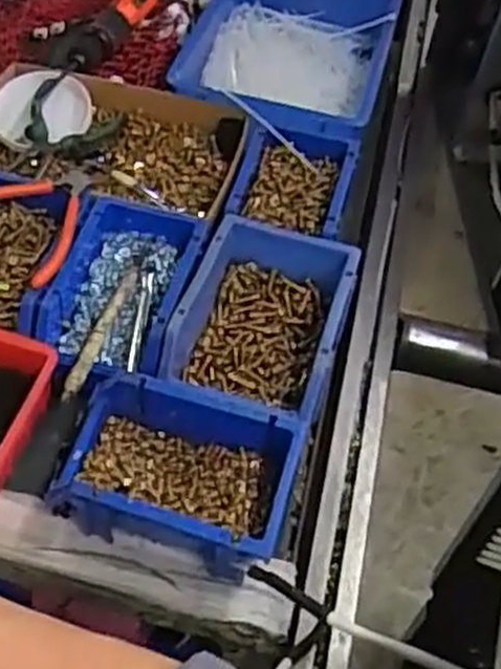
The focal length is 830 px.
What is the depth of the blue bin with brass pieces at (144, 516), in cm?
58.8
